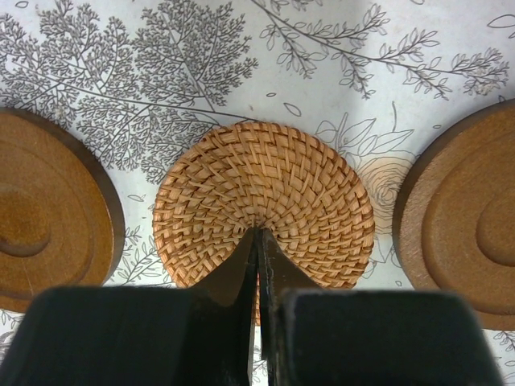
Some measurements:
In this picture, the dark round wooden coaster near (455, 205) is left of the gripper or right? right
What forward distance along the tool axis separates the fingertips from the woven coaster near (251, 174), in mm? 17
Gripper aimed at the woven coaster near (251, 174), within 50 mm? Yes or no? Yes
